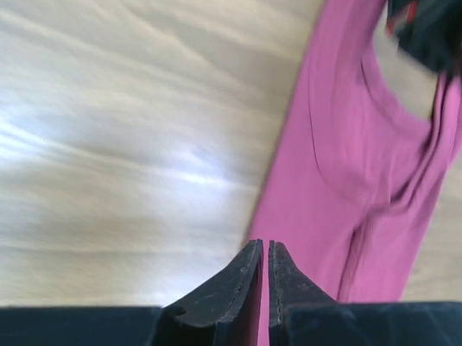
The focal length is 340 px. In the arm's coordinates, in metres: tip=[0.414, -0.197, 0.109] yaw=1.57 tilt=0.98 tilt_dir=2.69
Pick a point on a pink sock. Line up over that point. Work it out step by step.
Pink sock: pixel (359, 168)
Spot straight below the gripper: (195, 229)
Error right in the image ≈ 0.149 m
Error up in the image ≈ 0.045 m
Image right, in the arm's axes = (cos(yaw), sin(yaw)) = (cos(1.57), sin(1.57)) = (0.001, 1.000)
Image up, in the arm's axes = (-sin(yaw), cos(yaw)) = (-1.000, 0.001)
Move = error right * image right + error up * image up = 0.149 * (0.001, 1.000) + 0.045 * (-1.000, 0.001) = (-0.045, 0.149) m
Goal = tip + move = (0.414, -0.197) + (-0.045, 0.149) = (0.369, -0.048) m
Length of the move = sqrt((-0.045)^2 + 0.149^2) = 0.156 m
Lined up before moving (within 0.02 m)? 0.156 >= 0.02, so no
